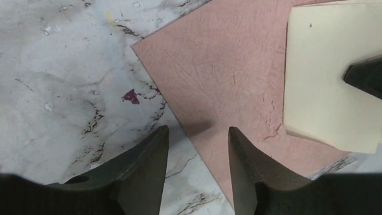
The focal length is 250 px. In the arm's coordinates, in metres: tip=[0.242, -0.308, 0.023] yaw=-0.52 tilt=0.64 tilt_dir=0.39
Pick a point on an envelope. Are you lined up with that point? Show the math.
Envelope: pixel (219, 71)
Spot straight below the gripper: (191, 125)
Offset right in the image ≈ 0.019 m
Offset up in the image ≈ 0.033 m
Image right, in the arm's axes = (cos(yaw), sin(yaw)) = (cos(-0.52), sin(-0.52)) = (0.868, -0.497)
Image up, in the arm's axes = (-sin(yaw), cos(yaw)) = (0.497, 0.868)
Move = offset right × image right + offset up × image up = 0.019 × (0.868, -0.497) + 0.033 × (0.497, 0.868) = (0.033, 0.019) m
New position = tip + move = (0.242, -0.308) + (0.033, 0.019) = (0.275, -0.289) m
Distance to move = √(0.033² + 0.019²) = 0.038 m
Lined up (within 0.02 m)? 0.038 ≥ 0.02, so no
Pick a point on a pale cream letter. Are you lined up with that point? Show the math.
Pale cream letter: pixel (336, 64)
Spot straight below the gripper: (191, 125)
Offset right in the image ≈ 0.103 m
Offset up in the image ≈ 0.030 m
Image right, in the arm's axes = (cos(yaw), sin(yaw)) = (cos(-0.52), sin(-0.52)) = (0.868, -0.497)
Image up, in the arm's axes = (-sin(yaw), cos(yaw)) = (0.497, 0.868)
Move = offset right × image right + offset up × image up = 0.103 × (0.868, -0.497) + 0.030 × (0.497, 0.868) = (0.104, -0.025) m
New position = tip + move = (0.242, -0.308) + (0.104, -0.025) = (0.346, -0.333) m
Distance to move = √(0.104² + (-0.025)²) = 0.107 m
Lined up (within 0.02 m)? 0.107 ≥ 0.02, so no
